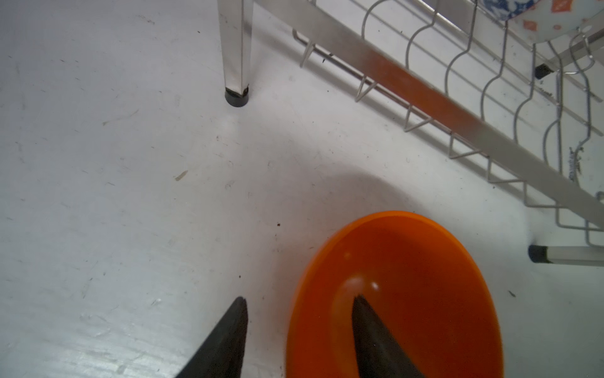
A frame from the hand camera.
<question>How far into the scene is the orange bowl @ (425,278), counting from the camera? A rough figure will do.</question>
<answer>0.13m</answer>
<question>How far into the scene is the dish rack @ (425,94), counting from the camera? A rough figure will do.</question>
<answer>0.09m</answer>
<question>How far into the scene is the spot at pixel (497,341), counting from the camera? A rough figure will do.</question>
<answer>0.11m</answer>
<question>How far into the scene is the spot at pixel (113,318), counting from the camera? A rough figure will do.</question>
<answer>0.11m</answer>
